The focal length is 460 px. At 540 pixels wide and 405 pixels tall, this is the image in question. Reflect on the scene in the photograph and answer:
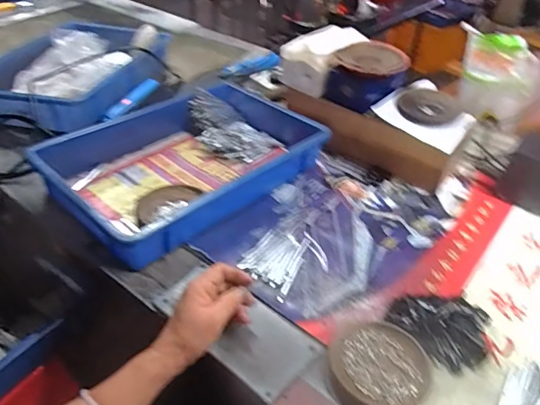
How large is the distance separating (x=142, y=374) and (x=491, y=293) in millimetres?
472

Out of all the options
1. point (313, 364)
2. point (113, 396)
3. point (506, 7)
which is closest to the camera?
point (113, 396)

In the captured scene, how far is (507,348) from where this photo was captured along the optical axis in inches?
22.38

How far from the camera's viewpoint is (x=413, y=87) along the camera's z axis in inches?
34.13

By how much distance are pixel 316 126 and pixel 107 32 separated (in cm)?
58.1

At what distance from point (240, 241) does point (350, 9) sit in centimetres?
138.2

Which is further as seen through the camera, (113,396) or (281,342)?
(281,342)

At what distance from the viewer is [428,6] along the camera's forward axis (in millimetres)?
2068

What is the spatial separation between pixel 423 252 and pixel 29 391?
2.025 ft

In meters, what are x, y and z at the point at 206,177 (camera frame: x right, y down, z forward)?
(-0.112, -0.044, 0.807)

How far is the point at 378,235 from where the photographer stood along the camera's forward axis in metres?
0.718

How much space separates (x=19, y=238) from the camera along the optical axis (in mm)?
749

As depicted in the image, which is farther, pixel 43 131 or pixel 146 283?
pixel 43 131

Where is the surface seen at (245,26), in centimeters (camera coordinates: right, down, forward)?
(-9.8, -70.8, 184.0)

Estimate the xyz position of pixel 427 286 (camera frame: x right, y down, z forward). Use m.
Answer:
(0.220, 0.117, 0.636)

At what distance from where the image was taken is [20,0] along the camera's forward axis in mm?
1366

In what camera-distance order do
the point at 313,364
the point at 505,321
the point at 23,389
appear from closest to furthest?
the point at 313,364
the point at 505,321
the point at 23,389

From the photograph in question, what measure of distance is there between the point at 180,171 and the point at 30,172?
24.4 cm

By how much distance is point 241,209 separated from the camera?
2.385 feet

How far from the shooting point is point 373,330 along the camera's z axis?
56.0cm

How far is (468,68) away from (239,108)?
51.8 cm

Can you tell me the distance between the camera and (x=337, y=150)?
893 mm

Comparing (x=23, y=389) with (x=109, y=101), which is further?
(x=109, y=101)
